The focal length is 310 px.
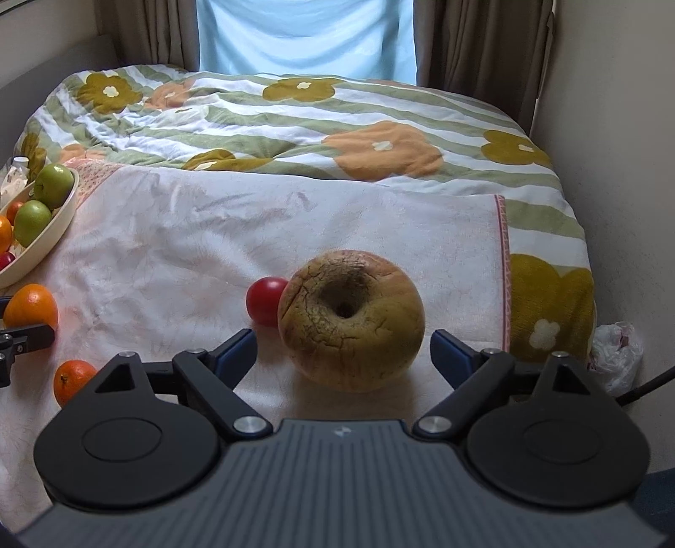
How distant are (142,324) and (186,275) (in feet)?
0.17

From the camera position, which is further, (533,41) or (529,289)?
(533,41)

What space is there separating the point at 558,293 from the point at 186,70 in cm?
178.9

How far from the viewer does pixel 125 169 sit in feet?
1.06

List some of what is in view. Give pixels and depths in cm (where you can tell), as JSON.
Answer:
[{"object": "wrinkled brown apple", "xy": [350, 320], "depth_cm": 13.5}, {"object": "red cherry tomato", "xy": [263, 299], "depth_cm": 18.2}, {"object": "wall", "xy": [624, 168]}, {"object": "crumpled plastic bag", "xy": [616, 350]}]

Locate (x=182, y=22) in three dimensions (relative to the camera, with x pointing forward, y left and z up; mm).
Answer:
(1081, 794, 1192)

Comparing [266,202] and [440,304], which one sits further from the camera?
[266,202]

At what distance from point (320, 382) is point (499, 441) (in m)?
0.10

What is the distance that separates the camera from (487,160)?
682mm

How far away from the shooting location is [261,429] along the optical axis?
57 millimetres

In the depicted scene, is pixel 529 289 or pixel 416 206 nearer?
pixel 416 206

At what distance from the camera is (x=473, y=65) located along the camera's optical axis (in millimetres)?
1025

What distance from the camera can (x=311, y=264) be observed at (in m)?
0.15

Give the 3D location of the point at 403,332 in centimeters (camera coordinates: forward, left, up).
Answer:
(13.1, -2.7, -3.1)

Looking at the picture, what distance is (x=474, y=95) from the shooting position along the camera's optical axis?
1098 millimetres

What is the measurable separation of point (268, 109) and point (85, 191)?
0.67m

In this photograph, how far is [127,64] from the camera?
3.830 feet

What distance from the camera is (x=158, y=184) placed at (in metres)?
0.29
